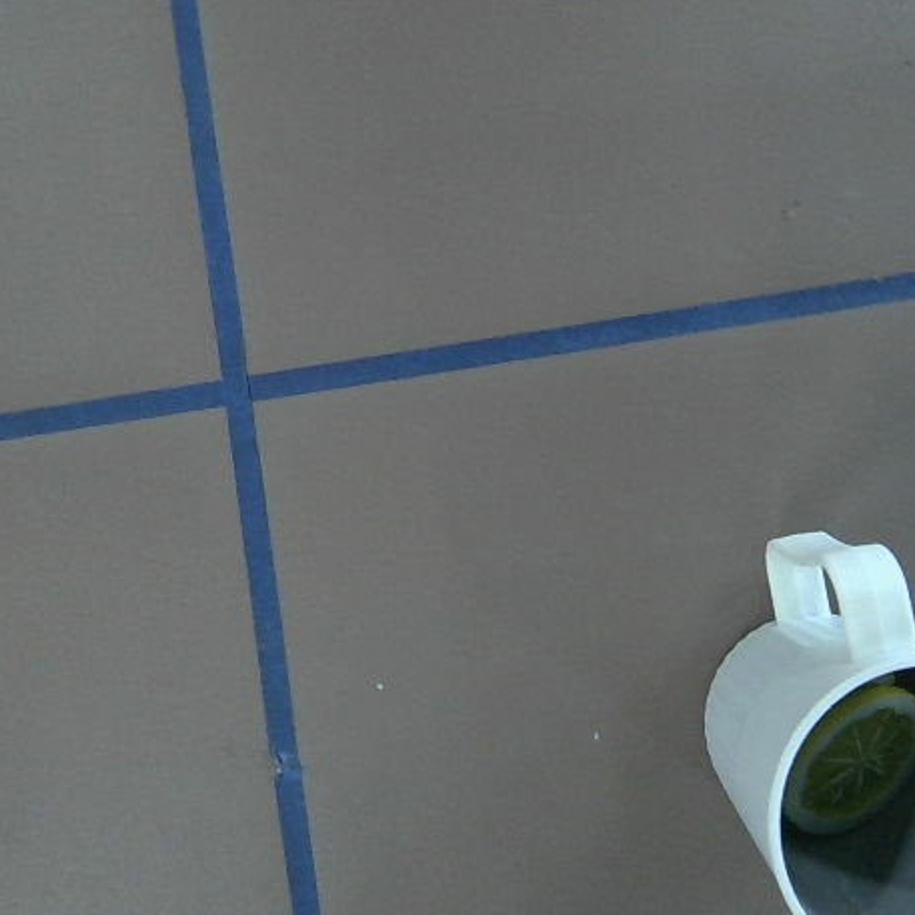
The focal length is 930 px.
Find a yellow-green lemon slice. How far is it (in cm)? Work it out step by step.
Position in the image: (859, 753)
Endpoints: (803, 830), (907, 690)
Span in pixels = √((907 - 803)² + (830 - 690)²) = 174 px
Actual span ≈ 5.8 cm
Distance from the camera = focal length × actual span / span in pixels = 930 × 5.8 / 174 = 31.0 cm
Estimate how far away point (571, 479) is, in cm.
33.5
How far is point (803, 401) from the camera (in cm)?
33.4
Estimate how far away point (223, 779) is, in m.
0.33
